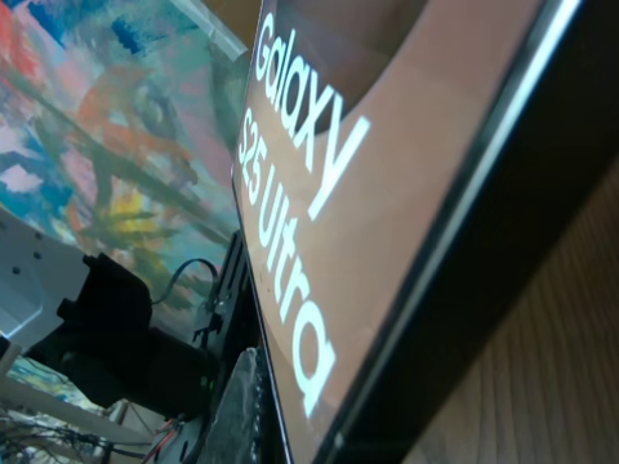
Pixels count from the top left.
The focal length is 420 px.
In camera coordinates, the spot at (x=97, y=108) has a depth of 0.87 metres.
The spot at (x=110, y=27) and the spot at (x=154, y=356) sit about 0.67 metres from each other.
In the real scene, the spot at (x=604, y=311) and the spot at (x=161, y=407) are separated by 0.30 metres, point to point.
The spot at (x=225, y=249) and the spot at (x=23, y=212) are 0.65 metres apart.
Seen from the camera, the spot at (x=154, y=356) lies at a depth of 0.32 metres.
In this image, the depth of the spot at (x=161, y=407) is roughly 0.33 metres.
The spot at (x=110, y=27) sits 0.73 metres from the camera.
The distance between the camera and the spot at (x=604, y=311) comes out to 0.21 metres.
